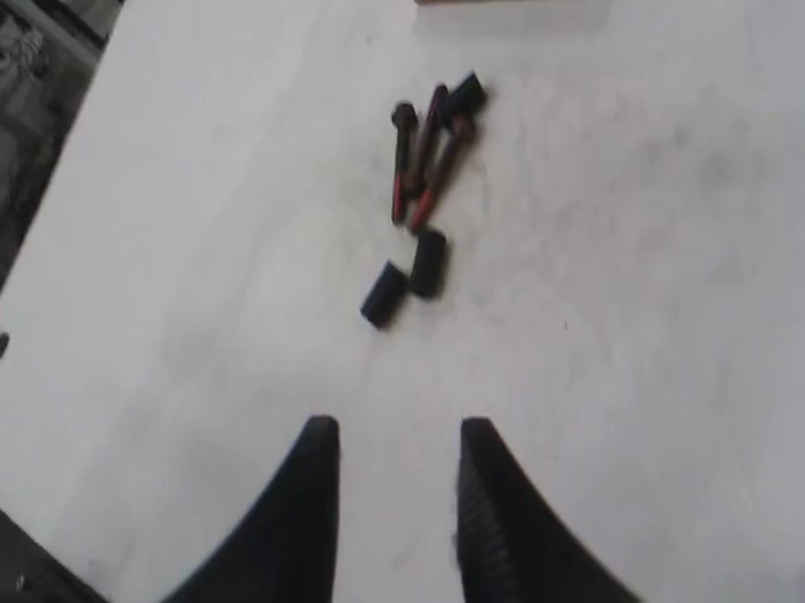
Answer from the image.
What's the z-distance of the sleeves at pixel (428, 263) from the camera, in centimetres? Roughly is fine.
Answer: The sleeves at pixel (428, 263) sits about 35 centimetres away.
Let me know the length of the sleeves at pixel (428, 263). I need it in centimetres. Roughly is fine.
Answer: Roughly 4 centimetres.
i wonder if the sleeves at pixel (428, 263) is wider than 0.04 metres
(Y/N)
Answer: N.
